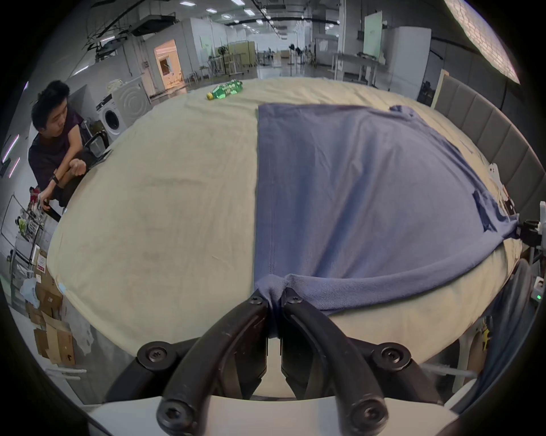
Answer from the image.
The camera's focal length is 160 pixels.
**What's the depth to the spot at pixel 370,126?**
11.5 inches

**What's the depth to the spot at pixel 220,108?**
15.3 inches

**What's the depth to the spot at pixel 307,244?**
6.1 inches

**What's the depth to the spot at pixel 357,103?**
15.3 inches

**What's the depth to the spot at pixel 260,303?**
3.3 inches

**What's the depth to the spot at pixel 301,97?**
15.9 inches

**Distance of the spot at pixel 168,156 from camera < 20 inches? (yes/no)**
yes

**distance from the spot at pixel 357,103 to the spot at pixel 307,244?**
20.4 inches

